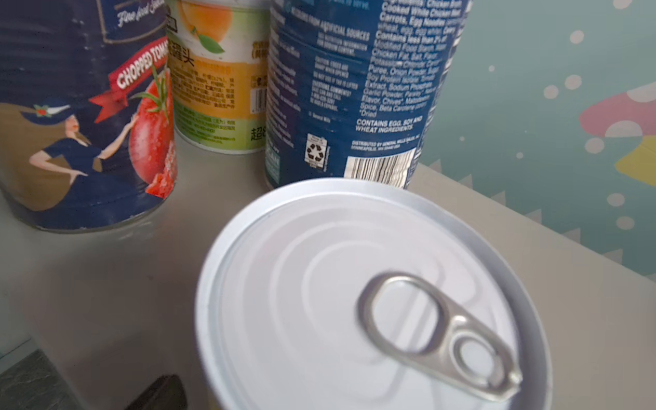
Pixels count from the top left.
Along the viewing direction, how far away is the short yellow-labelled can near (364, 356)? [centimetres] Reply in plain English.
It's roughly 6.6 cm from the lens.
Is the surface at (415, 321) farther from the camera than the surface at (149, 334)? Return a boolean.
false
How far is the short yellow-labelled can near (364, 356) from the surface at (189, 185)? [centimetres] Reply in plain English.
Approximately 15.2 cm.
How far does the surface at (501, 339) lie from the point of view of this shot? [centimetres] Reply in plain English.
Approximately 7.2 cm.
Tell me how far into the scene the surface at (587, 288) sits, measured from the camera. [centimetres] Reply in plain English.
Roughly 17.8 cm.
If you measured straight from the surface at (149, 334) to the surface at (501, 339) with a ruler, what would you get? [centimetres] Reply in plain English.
Close to 11.5 cm.
